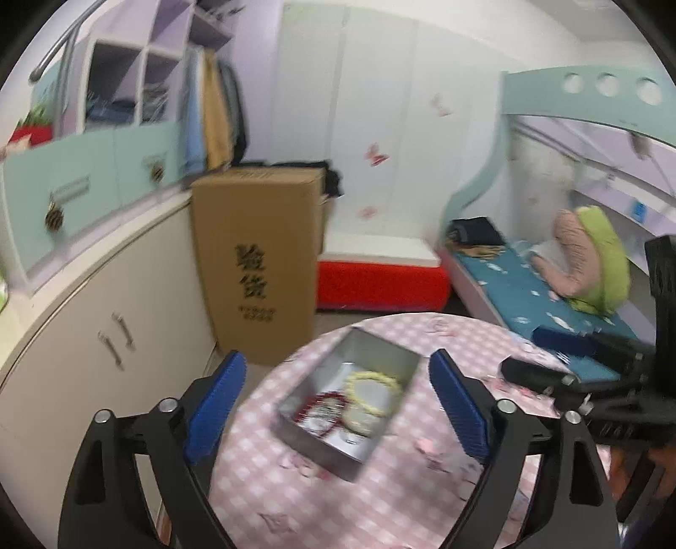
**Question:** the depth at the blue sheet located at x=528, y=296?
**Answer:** 1.082 meters

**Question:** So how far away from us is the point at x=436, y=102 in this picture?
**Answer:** 1.175 meters

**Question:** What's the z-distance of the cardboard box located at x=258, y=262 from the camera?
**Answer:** 0.893 meters

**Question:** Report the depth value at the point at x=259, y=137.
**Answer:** 1.216 meters

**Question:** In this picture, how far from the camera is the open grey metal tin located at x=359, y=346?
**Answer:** 0.316 meters

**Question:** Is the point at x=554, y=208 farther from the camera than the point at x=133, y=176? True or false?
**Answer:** True

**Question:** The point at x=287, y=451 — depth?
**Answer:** 0.227 meters

